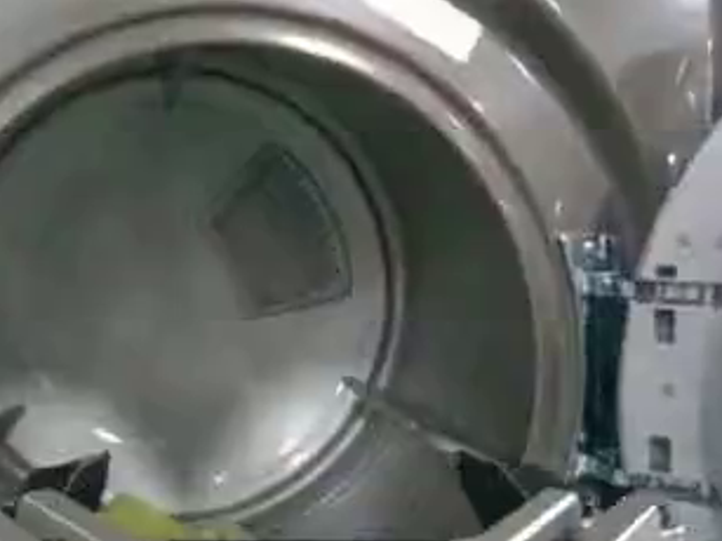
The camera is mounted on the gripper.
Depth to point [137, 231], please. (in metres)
0.061 metres
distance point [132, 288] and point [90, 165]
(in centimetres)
1.0 centimetres
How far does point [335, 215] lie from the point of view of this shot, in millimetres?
64 millimetres
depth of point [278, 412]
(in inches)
2.5 inches
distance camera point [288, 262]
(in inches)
2.5 inches
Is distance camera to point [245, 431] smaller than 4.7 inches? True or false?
true
